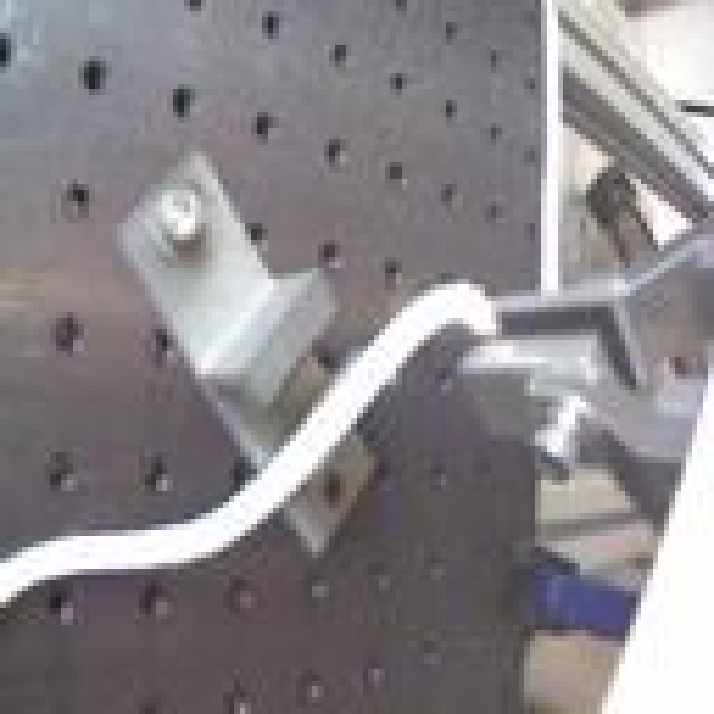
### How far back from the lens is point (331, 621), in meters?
0.17 m

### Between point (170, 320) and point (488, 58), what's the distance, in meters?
0.15 m

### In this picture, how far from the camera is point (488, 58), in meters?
0.22 m

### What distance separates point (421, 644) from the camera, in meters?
0.19 m

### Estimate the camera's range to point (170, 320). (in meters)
0.14 m

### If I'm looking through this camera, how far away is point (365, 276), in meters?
0.18 m

